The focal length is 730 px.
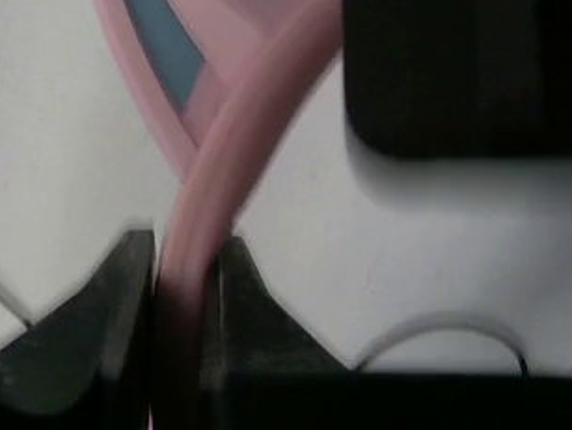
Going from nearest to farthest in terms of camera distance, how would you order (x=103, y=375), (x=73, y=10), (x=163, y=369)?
(x=103, y=375) < (x=163, y=369) < (x=73, y=10)

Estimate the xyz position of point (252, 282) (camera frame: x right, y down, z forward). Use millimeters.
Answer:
(-5, 10, 108)

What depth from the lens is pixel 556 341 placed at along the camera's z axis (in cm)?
31.8

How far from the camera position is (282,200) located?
323mm

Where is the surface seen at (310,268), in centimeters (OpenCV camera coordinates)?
(1.0, 2.3, 33.1)

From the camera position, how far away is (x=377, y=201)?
12.35 inches

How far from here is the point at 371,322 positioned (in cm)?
33.3

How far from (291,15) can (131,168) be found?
0.227m

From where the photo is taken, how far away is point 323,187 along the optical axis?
317 mm

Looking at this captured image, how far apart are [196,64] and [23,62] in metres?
0.239

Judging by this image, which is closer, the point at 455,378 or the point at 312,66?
the point at 455,378

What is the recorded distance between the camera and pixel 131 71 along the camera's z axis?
0.391 feet

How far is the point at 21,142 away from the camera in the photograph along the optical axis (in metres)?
0.341

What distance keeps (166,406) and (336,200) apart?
0.680ft

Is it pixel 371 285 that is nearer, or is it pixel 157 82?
pixel 157 82

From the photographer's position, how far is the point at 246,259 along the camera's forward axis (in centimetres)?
12.0

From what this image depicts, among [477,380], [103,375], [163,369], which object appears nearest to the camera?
[477,380]

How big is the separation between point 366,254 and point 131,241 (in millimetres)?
206

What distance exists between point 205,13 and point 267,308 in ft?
0.167

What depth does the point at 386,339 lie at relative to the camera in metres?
0.334

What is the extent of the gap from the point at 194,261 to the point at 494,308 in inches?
8.95

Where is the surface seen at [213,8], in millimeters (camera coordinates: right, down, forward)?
(-12, -34, 119)
